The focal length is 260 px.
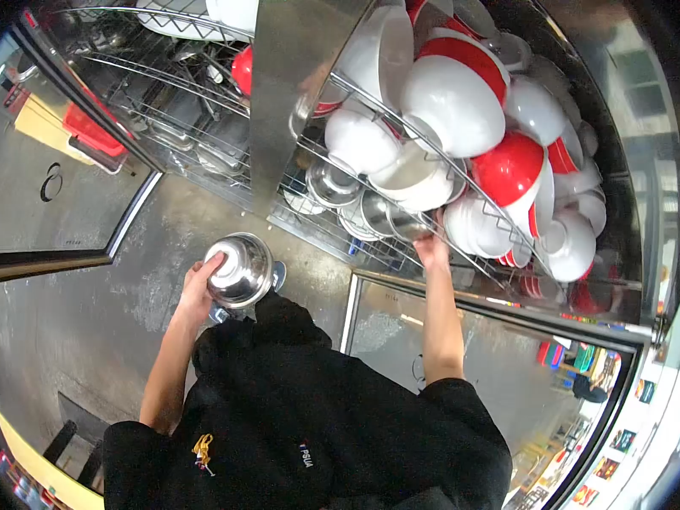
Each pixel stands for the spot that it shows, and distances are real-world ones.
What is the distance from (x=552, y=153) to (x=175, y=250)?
1531 millimetres

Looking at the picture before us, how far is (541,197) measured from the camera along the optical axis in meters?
0.286

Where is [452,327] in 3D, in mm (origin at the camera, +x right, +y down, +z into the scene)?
(220, 141, 462)

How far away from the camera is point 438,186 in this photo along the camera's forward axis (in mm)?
371

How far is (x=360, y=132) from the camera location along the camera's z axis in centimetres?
32.9

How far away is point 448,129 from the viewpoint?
0.210m

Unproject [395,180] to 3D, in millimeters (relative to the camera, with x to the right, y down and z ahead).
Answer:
(101, -134, 451)

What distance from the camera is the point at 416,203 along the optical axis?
394 mm

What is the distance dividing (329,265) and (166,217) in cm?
97.4

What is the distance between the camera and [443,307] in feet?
1.641

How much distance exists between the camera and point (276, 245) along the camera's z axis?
4.862 ft

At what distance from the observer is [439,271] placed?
0.555 meters

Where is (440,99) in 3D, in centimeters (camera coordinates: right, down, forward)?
(9.3, -14.5, 19.8)

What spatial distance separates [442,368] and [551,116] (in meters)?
0.460

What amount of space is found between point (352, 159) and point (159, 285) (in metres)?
1.323

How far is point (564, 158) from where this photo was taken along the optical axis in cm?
24.4

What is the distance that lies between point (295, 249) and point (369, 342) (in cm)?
74.8
